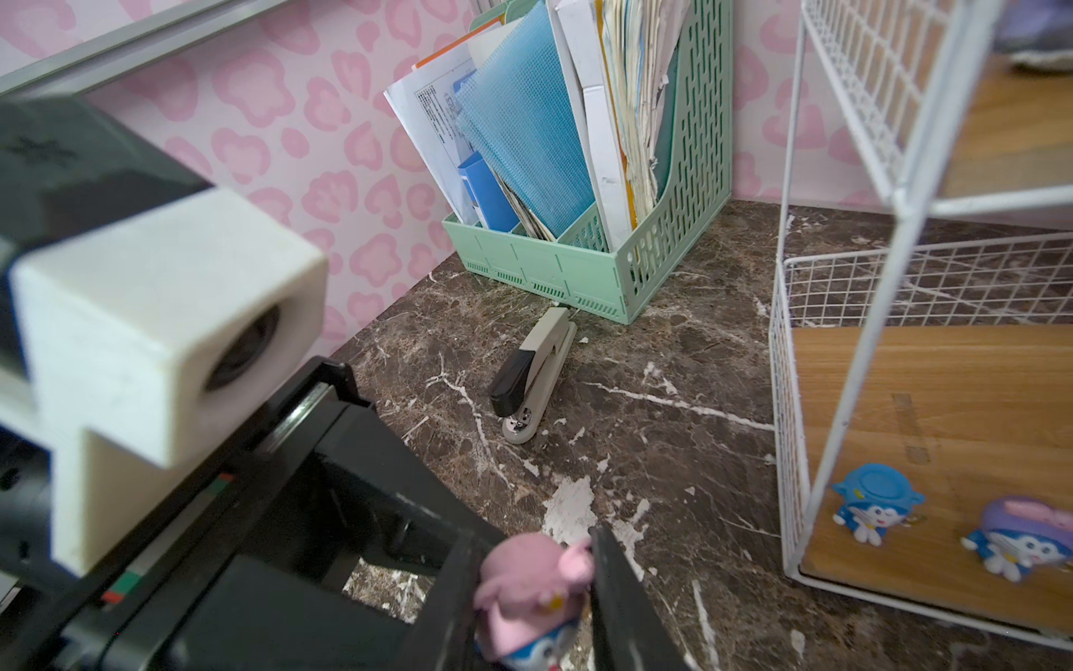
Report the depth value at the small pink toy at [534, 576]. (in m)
about 0.085 metres
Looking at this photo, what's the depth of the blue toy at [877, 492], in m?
about 0.202 metres
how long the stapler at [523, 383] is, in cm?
about 14.0 centimetres
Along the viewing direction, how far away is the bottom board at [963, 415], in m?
about 0.248 metres
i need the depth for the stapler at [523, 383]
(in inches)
about 14.0 inches
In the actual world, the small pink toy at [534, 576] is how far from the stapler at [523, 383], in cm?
about 27.0 centimetres
